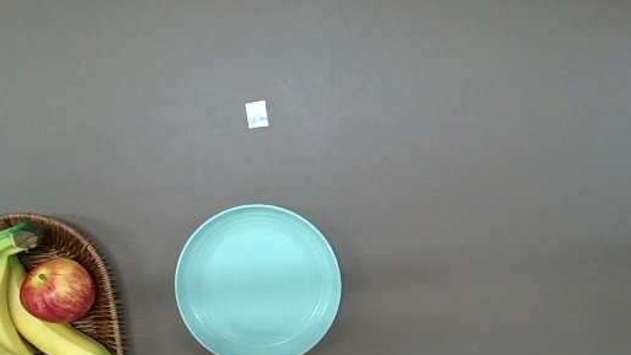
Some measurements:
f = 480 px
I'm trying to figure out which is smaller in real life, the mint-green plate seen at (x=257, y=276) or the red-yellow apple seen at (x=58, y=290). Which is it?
red-yellow apple
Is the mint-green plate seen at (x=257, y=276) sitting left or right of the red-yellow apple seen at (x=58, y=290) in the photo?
right
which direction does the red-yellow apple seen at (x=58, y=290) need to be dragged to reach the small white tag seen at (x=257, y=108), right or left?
right
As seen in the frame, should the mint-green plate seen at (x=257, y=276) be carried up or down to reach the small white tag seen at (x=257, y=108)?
up
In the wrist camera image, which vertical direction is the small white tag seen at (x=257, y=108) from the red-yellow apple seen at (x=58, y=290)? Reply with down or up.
up
